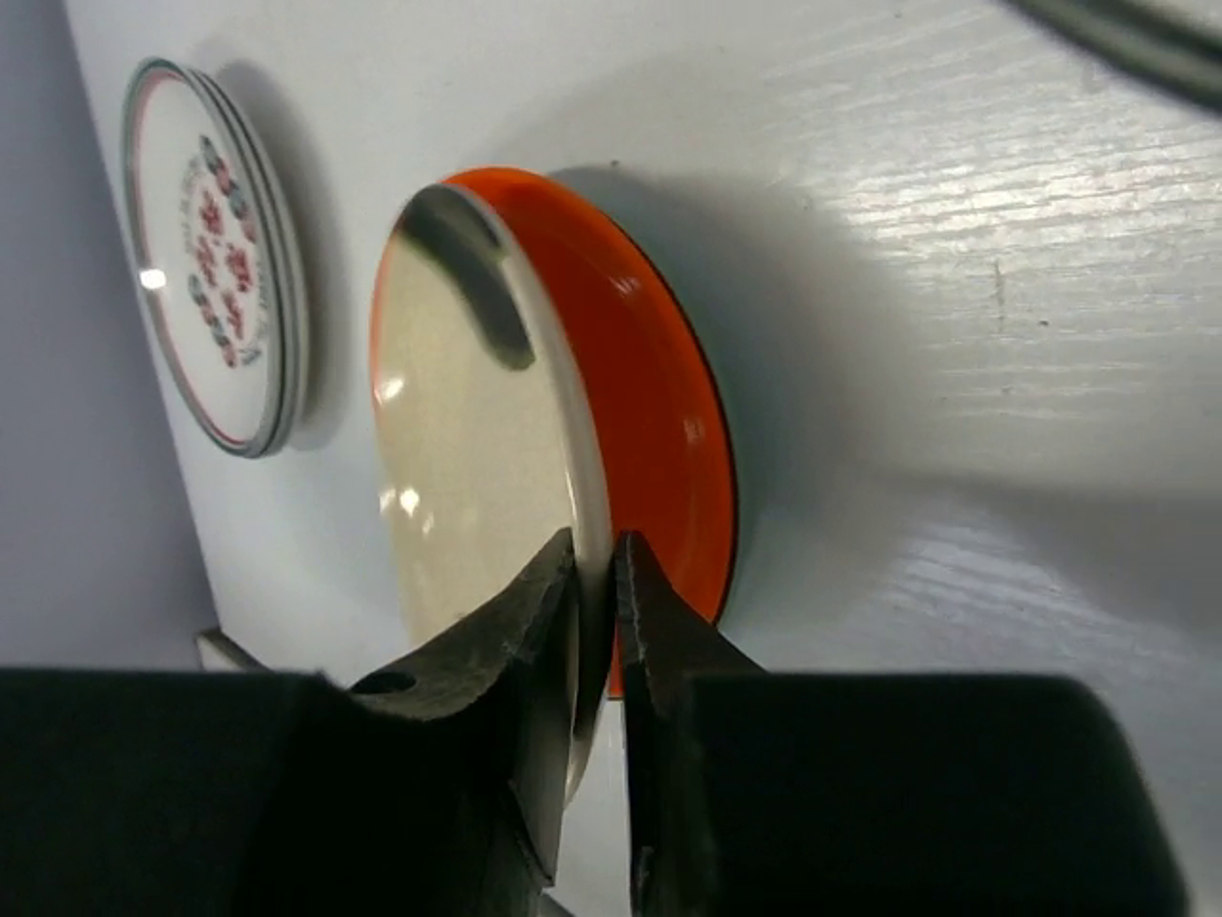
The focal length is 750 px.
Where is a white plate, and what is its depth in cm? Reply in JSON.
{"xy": [197, 239], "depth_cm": 37.4}
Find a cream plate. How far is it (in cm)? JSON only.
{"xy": [485, 425], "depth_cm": 19.3}
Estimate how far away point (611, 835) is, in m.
0.263
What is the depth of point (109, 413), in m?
0.575
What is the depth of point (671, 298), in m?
0.162
